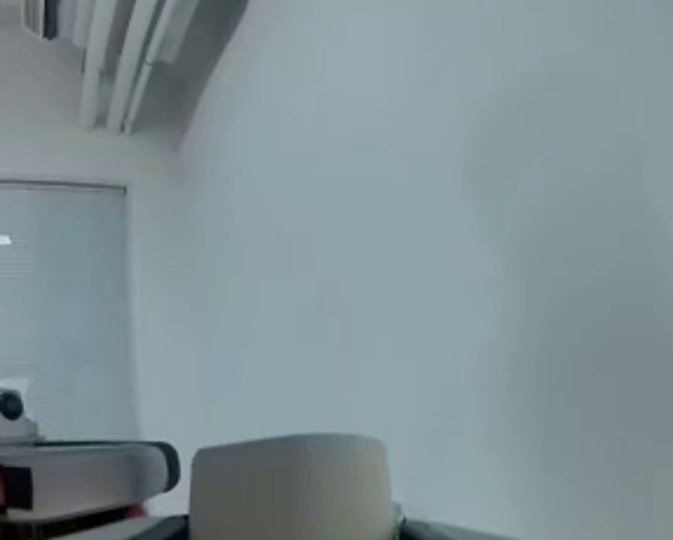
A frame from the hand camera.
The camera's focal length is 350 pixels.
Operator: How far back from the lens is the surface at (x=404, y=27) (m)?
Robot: 0.652 metres.
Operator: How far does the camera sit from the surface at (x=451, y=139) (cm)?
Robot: 56.2 centimetres.
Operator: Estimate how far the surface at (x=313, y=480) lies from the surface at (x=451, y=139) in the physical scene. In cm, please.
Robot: 57.8 centimetres.
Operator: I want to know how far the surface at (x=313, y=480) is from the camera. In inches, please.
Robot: 3.4 inches.
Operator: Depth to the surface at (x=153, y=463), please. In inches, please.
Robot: 5.1 inches.
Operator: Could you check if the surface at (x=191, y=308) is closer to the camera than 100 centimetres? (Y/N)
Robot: N.
